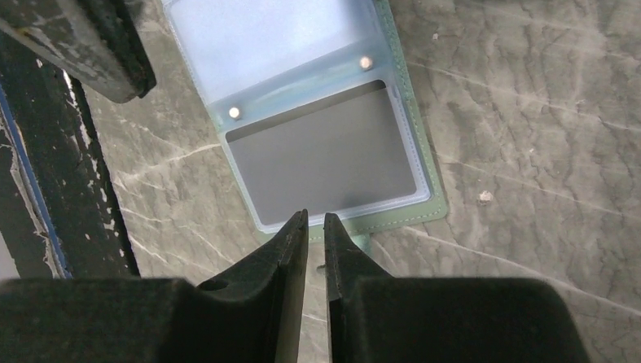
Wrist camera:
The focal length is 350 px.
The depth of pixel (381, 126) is 6.1 in.
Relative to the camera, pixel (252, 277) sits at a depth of 3.1 in.
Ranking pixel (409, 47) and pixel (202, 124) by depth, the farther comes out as pixel (202, 124).
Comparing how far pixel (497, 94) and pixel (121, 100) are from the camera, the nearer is pixel (121, 100).
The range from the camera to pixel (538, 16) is 5.3 in.
